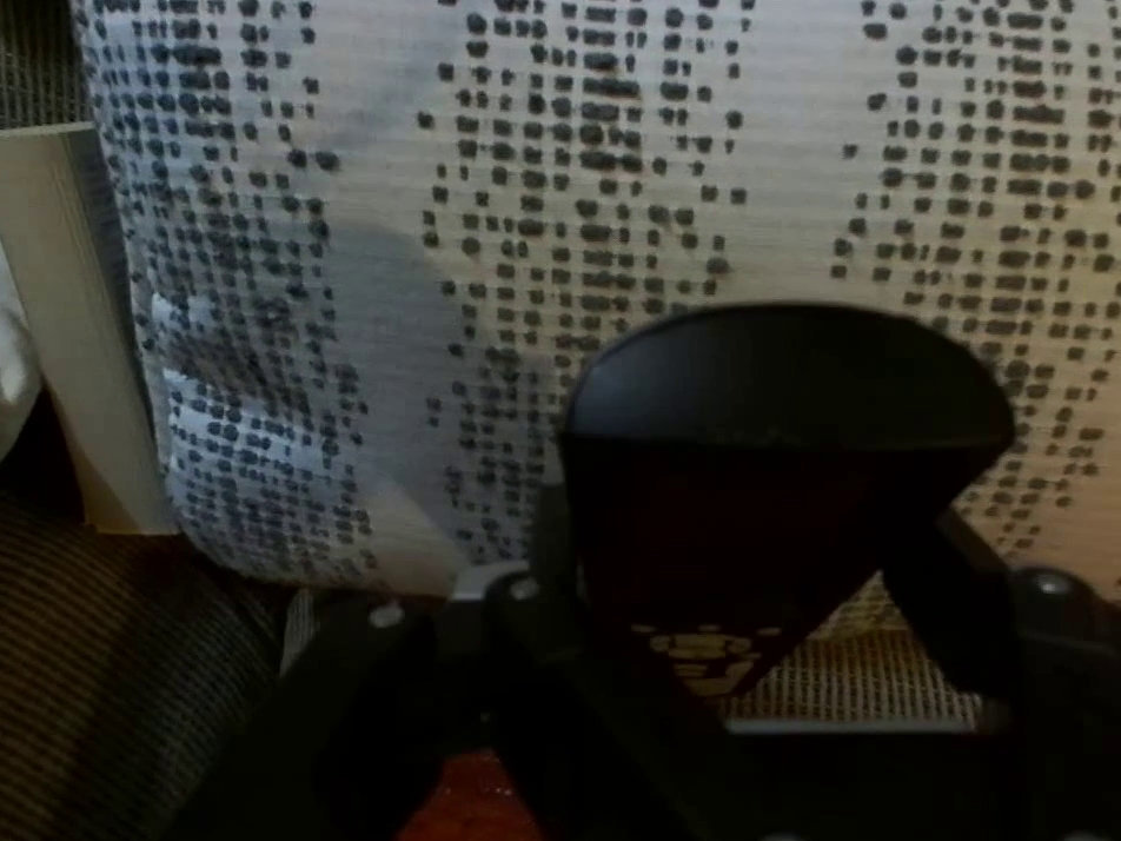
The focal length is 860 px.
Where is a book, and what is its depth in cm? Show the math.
Position in the image: (42, 174)
Edges: (27, 128), (156, 533)
Size in pixels = √((156 − 27)² + (533 − 128)²) = 425 px
Actual size ≈ 16.8 cm
Distance = focal length × actual size ÷ size in pixels = 860 × 16.8 ÷ 425 = 34.0 cm
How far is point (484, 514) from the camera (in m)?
0.296
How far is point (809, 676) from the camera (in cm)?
35.1
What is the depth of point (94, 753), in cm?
34.7
